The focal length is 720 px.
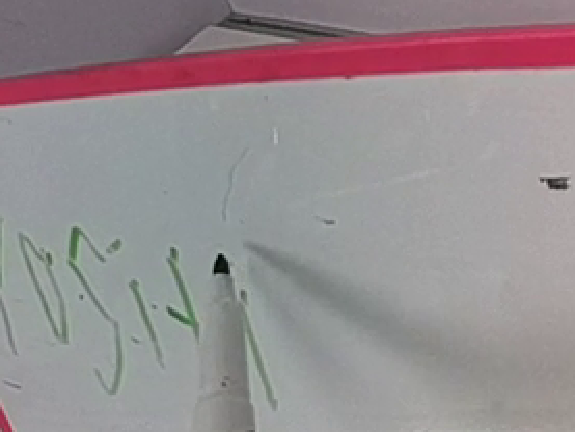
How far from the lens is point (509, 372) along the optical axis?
13.5 centimetres

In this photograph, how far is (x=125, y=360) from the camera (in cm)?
18.7

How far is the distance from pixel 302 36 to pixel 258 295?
0.655m

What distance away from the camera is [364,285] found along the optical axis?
14.0 centimetres

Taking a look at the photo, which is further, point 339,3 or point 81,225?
point 339,3

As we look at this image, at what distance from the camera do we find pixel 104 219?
0.165 m

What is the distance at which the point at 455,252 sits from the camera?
0.418 feet

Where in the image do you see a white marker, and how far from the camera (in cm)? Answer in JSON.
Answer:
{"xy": [227, 422], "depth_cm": 11.0}

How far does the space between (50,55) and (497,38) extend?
690 millimetres

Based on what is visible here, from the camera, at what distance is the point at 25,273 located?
0.191 m

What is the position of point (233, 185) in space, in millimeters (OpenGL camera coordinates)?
(-11, 6, -143)

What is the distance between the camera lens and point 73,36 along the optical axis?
73.3cm

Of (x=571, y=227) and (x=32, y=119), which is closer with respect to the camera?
(x=571, y=227)

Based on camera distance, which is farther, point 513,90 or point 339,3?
point 339,3

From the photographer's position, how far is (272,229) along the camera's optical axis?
0.144 m

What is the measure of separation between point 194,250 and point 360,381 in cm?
4.6

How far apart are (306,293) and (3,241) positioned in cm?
9.4

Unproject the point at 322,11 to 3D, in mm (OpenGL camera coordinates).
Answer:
(41, 224, -766)
